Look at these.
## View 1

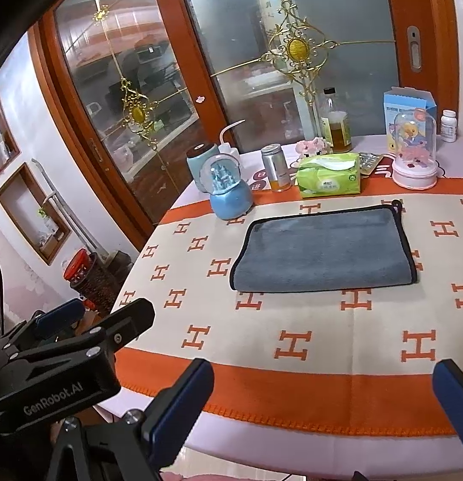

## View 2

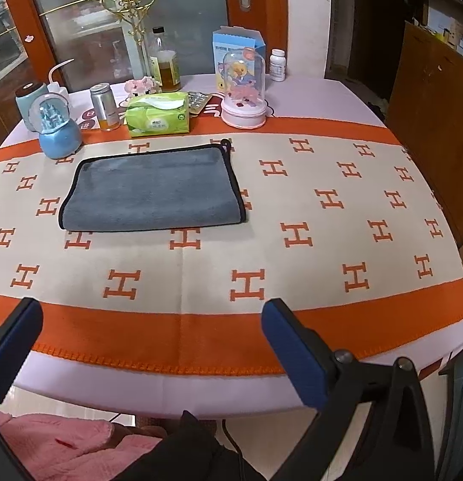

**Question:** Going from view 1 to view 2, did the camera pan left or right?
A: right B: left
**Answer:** A

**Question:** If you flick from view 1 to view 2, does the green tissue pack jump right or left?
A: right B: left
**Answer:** B

